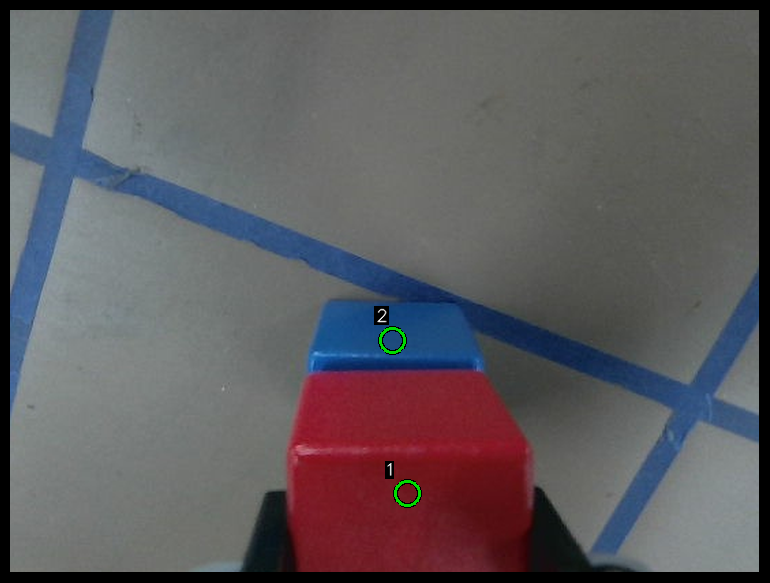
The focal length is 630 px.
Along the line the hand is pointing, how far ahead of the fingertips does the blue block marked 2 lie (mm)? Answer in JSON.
{"estimate_mm": 28}

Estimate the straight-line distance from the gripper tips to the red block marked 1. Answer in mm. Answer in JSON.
{"estimate_mm": 37}

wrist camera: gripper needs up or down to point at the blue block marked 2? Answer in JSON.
{"estimate": "up"}

